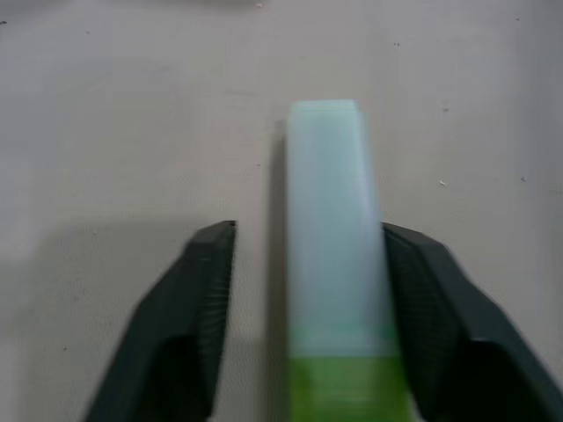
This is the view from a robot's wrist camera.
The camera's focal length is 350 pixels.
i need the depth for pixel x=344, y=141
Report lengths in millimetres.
105 millimetres
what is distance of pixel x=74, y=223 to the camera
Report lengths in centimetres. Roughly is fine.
11 centimetres
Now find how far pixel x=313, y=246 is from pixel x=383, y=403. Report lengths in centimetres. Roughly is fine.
4 centimetres
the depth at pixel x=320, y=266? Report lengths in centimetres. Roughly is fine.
9 centimetres
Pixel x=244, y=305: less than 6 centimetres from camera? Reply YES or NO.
NO
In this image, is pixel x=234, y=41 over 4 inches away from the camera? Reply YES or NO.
YES
